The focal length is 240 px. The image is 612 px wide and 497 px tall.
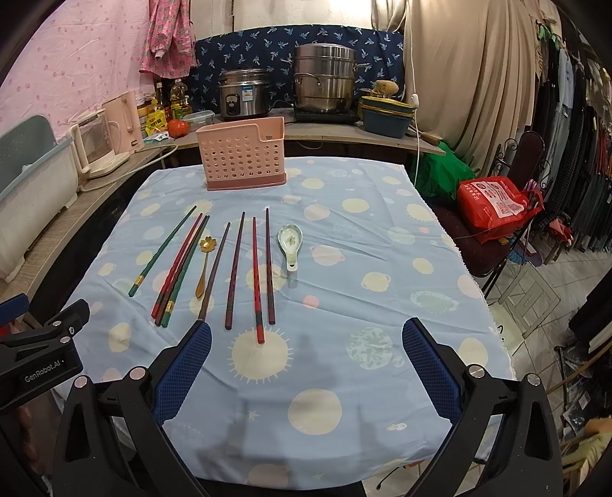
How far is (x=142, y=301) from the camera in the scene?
27.2 centimetres

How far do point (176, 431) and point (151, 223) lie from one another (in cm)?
40.1

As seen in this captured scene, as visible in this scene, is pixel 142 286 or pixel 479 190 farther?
pixel 479 190

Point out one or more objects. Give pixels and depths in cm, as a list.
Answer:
- holder (243, 155): 44.9 cm
- red bag (493, 207): 75.8 cm

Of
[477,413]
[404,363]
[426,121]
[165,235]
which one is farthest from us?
[426,121]

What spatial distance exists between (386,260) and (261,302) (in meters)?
0.19

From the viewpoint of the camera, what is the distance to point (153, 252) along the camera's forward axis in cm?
34.5

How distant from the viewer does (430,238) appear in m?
0.38

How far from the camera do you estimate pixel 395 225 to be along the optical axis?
0.40 m

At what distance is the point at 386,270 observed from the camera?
32.2 cm

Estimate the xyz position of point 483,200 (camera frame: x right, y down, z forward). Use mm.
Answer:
(752, -242, 789)

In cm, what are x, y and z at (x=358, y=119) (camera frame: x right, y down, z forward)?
(21.6, -59.3, 87.9)

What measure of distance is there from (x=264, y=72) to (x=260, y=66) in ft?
0.70

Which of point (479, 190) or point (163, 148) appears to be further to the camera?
point (479, 190)

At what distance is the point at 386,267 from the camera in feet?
1.07

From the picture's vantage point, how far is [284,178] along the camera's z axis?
0.51m

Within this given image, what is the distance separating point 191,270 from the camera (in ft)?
1.05

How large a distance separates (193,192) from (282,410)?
0.49 meters
